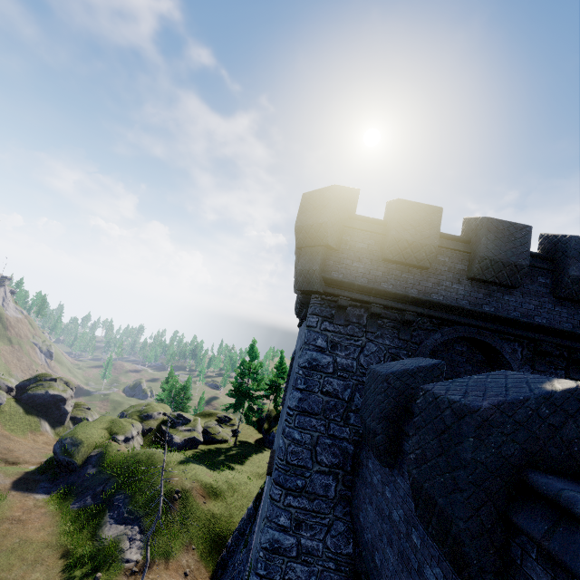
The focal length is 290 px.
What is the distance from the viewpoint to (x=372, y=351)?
872cm

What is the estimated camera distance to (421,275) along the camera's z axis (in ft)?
28.2

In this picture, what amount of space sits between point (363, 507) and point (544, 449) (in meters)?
5.33

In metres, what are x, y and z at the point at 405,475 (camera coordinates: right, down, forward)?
(2.10, 3.37, 5.27)

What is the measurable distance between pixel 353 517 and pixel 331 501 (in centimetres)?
95

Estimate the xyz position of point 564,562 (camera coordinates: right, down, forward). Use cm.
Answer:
(215, 214, 228)

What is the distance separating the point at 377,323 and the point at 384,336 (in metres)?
0.48

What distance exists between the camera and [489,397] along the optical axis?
3.28 metres

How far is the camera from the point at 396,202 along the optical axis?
332 inches

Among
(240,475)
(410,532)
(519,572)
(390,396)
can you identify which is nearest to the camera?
(519,572)

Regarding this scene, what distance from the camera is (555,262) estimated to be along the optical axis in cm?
861

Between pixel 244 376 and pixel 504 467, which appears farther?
pixel 244 376

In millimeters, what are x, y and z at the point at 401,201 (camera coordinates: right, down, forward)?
(3221, -2564, 8414)

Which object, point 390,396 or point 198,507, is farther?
point 198,507

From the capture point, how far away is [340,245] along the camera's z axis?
873cm

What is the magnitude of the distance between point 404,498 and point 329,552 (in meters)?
4.51

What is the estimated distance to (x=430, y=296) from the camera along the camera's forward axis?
27.9ft

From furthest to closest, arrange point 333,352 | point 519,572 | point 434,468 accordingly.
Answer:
point 333,352, point 434,468, point 519,572

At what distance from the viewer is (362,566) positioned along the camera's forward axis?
658 cm

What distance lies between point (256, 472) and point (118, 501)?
39.6ft

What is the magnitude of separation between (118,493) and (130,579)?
6.13 metres

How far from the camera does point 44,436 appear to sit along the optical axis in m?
34.0

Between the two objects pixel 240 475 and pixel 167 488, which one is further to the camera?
pixel 240 475
